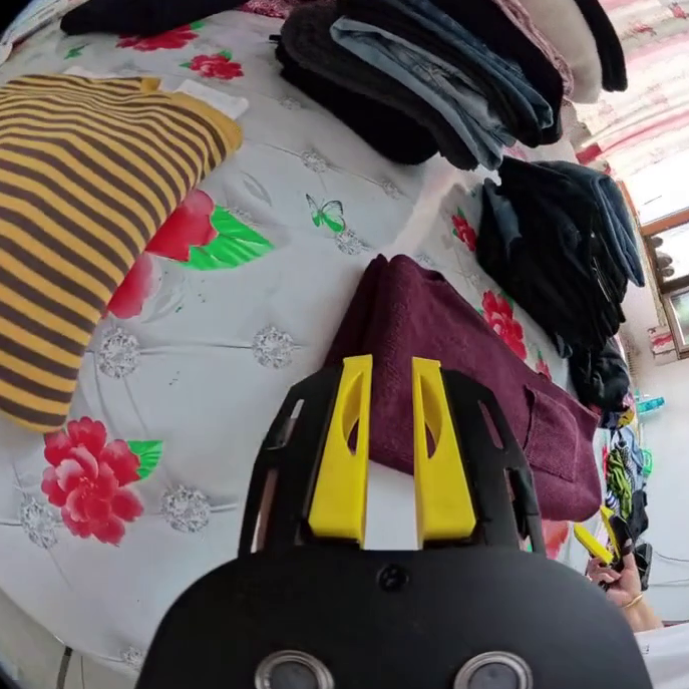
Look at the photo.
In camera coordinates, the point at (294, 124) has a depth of 10 in.
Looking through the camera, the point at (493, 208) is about 16 in away.
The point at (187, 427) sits 6 in from the camera.
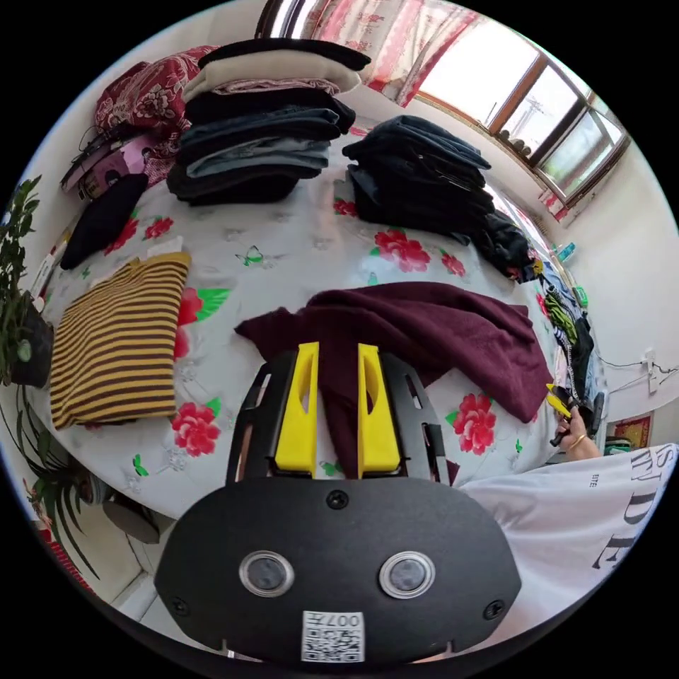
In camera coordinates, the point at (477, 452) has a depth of 11 in.
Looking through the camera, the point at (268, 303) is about 11 in away.
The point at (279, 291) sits 11 in from the camera.
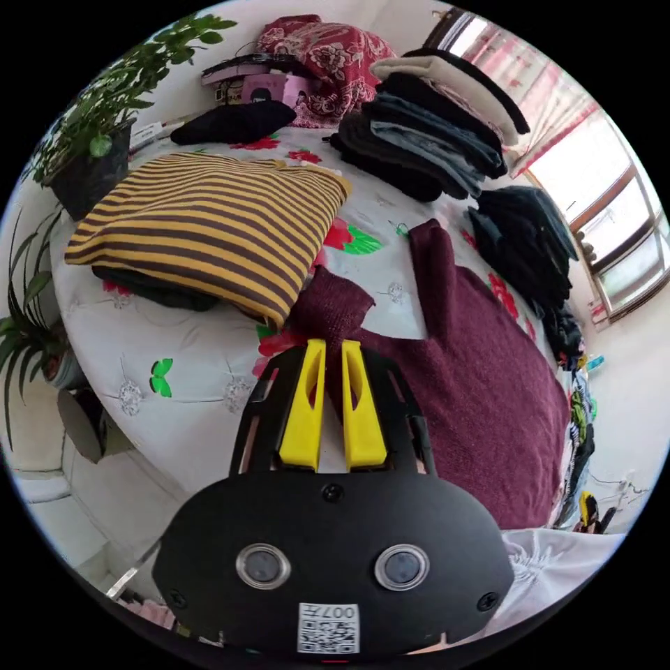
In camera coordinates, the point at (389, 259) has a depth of 10 in.
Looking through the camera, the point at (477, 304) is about 11 in away.
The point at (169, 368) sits 5 in from the camera.
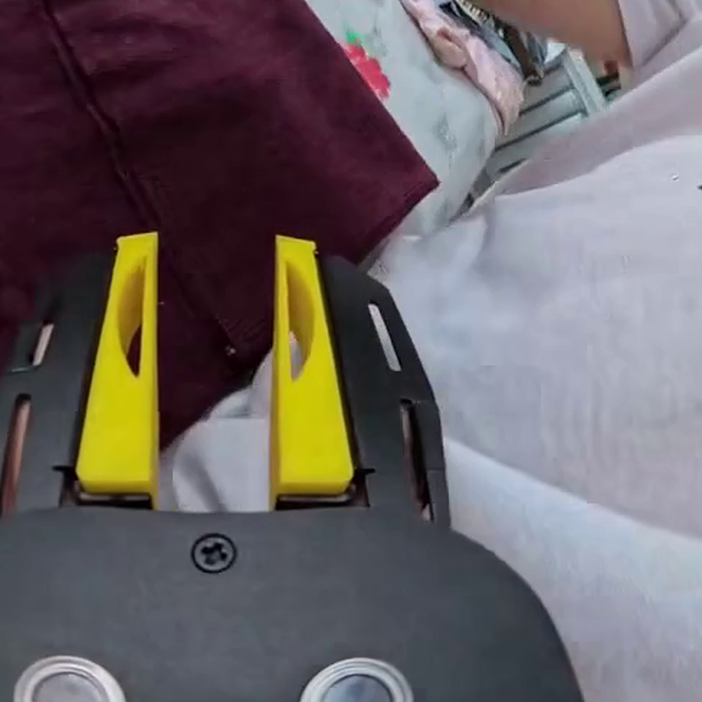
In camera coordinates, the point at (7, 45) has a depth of 4 in.
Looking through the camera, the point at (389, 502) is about 3 in away.
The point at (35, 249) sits 5 in from the camera.
